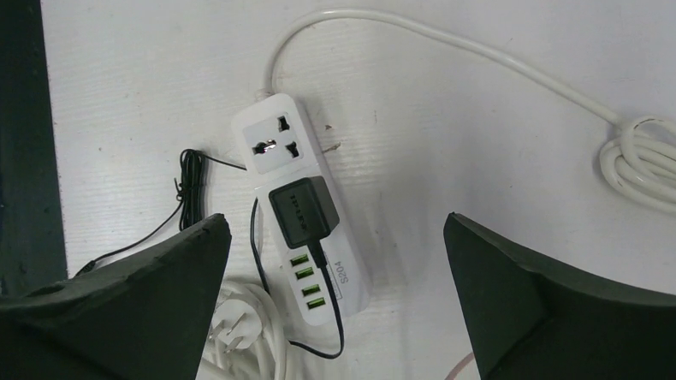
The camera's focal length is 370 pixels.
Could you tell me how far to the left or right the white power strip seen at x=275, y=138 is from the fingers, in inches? Left 1.7 inches.
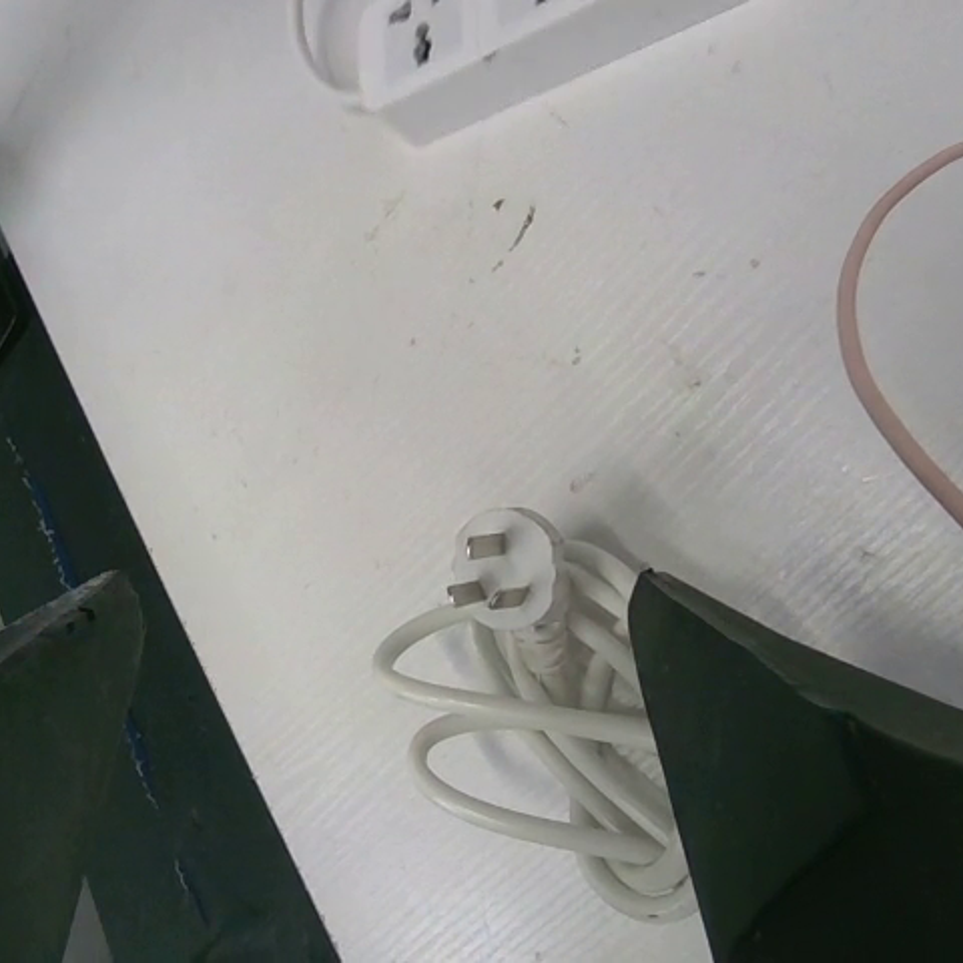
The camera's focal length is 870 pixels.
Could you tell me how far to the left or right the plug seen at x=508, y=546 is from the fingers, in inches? Right 1.3 inches.
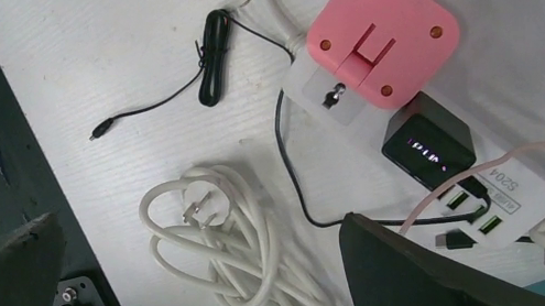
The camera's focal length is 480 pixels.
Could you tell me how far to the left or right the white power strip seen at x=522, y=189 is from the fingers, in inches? Right 6.6 inches.
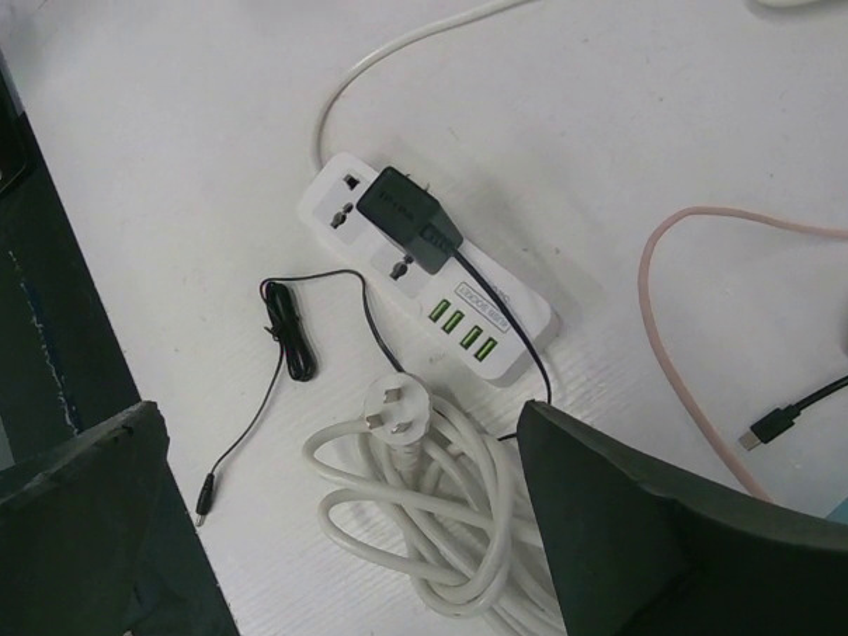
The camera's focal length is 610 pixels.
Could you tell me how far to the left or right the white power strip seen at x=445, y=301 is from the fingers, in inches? Right 2.0 inches.
